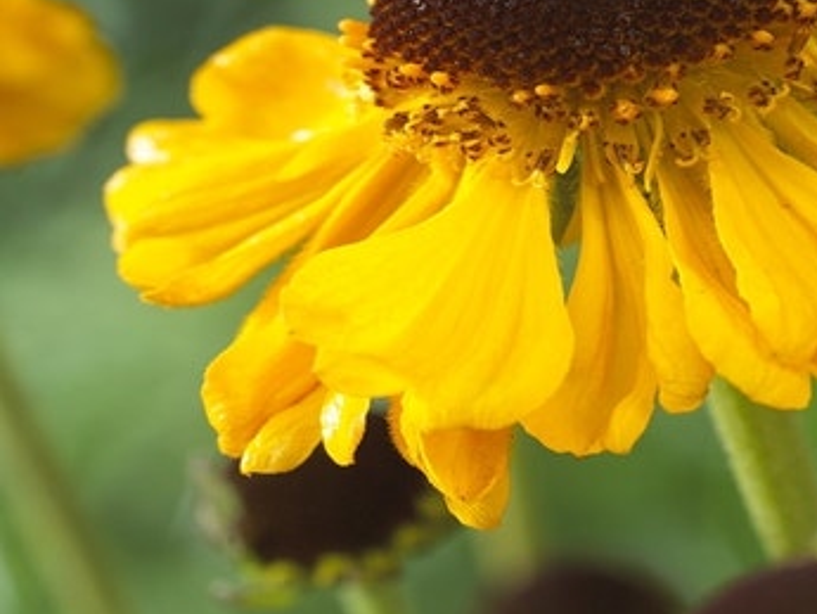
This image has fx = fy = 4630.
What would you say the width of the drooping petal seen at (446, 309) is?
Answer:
The estimated width of the drooping petal seen at (446, 309) is 0.012 meters.
